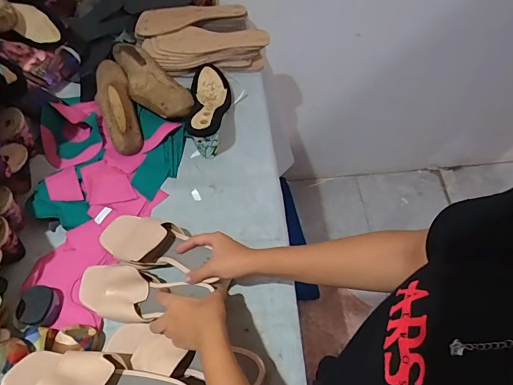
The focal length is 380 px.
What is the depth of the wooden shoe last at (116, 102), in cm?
76.6
